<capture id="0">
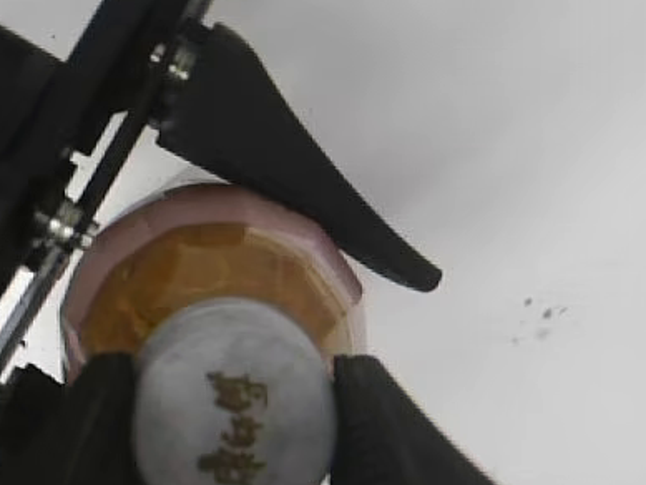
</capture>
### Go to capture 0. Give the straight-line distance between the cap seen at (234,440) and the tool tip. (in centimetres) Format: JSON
{"estimate_cm": 1.7}

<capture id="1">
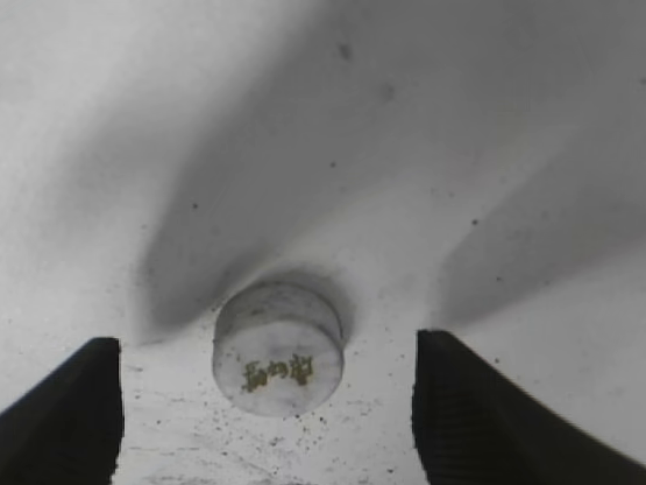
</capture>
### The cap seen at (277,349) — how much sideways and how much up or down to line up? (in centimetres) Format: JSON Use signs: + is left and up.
{"left_cm": -0.1, "up_cm": 0.7}

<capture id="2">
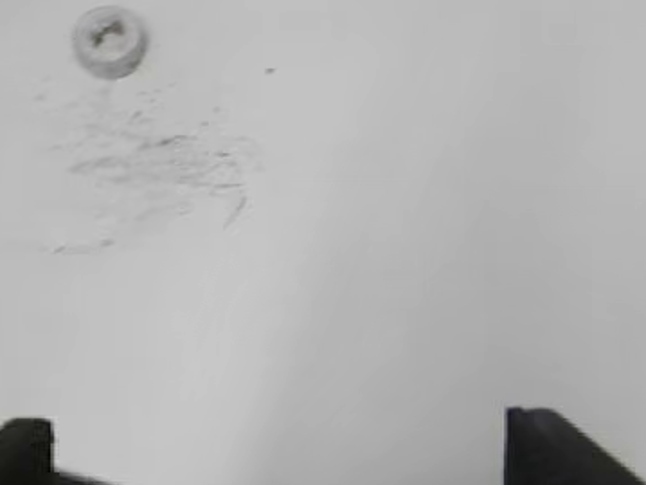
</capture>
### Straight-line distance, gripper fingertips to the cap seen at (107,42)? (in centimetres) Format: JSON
{"estimate_cm": 30.1}

